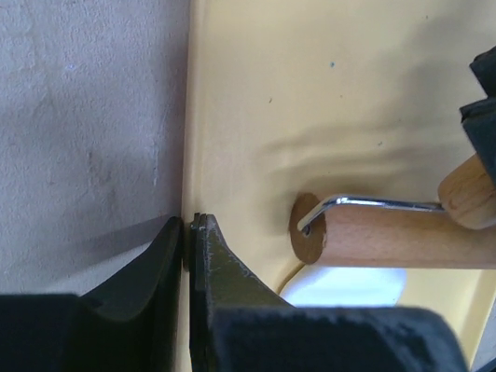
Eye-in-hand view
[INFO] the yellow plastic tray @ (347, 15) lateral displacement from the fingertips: 5.9 centimetres to the right
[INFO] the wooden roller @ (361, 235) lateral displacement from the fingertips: 6.3 centimetres to the right
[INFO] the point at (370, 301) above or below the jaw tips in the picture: below
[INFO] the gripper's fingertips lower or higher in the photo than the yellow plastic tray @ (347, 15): lower
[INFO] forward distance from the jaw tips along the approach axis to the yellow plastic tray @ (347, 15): 6.1 centimetres
